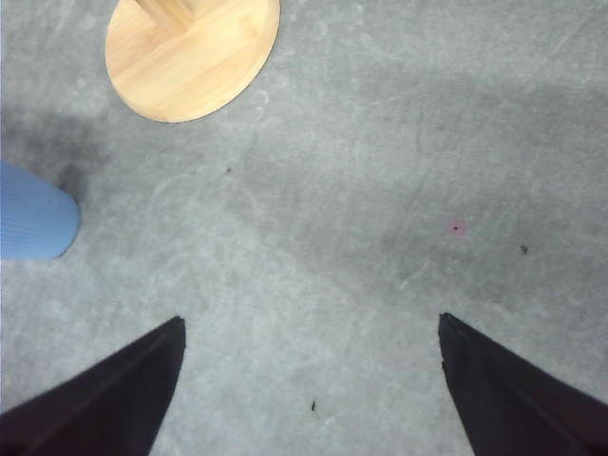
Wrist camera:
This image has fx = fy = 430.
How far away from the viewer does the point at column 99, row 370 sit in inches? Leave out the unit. 3.6
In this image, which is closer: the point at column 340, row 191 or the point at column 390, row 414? point at column 390, row 414
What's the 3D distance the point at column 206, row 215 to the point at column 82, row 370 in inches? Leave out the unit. 5.6
